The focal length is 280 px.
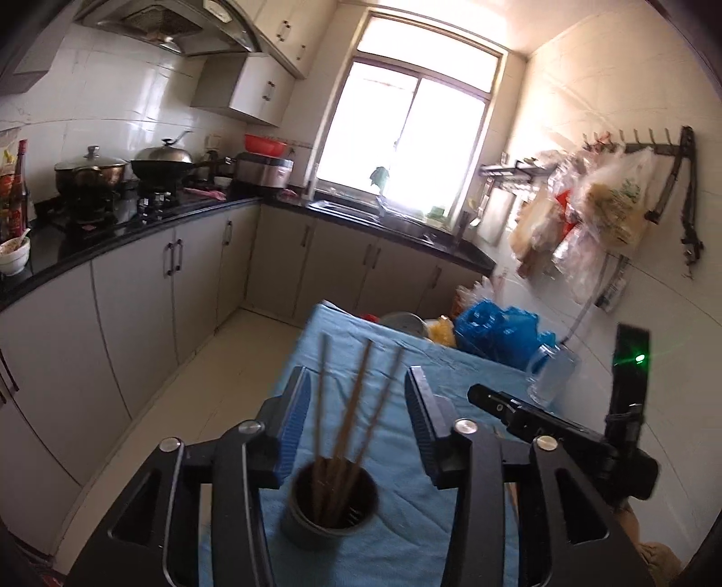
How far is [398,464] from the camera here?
0.348m

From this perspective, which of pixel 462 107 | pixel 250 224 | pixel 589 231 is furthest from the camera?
pixel 462 107

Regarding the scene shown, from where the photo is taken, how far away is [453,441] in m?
0.073

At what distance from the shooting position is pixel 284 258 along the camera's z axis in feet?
5.342

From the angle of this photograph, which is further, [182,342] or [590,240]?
[182,342]

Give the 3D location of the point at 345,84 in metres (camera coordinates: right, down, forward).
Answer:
(-0.097, -1.705, 1.679)

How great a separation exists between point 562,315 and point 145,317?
1514 mm

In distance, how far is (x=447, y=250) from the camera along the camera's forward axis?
61.66 inches

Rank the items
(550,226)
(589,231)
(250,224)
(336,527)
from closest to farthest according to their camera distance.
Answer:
(336,527) → (589,231) → (550,226) → (250,224)

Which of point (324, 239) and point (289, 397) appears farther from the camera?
point (324, 239)

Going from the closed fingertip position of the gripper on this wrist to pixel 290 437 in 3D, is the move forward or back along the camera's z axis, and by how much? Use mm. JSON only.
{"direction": "back", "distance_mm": 51}

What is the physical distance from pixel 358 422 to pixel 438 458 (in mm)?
360

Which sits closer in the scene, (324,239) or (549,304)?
(549,304)

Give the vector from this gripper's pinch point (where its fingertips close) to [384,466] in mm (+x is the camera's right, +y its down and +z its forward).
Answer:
(37, 195, 208)

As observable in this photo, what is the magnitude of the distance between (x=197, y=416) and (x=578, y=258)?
1570 millimetres

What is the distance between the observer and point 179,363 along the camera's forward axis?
1109 mm

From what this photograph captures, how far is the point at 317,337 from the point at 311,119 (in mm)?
1874

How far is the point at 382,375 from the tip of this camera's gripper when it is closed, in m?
0.411

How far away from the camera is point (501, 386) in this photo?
603mm

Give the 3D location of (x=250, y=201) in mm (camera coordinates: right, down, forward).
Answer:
(-577, -538, 1339)

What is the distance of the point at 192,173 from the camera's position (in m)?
1.392

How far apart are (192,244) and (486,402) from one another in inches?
44.74

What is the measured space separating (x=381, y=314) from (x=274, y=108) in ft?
5.338

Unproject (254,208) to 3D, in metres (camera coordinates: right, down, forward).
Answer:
(-0.590, -0.528, 1.433)

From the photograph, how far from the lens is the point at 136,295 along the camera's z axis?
701 millimetres

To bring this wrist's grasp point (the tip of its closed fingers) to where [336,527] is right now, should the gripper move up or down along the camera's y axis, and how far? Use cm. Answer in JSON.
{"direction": "down", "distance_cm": 18.3}

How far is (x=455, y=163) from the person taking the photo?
6.055 feet
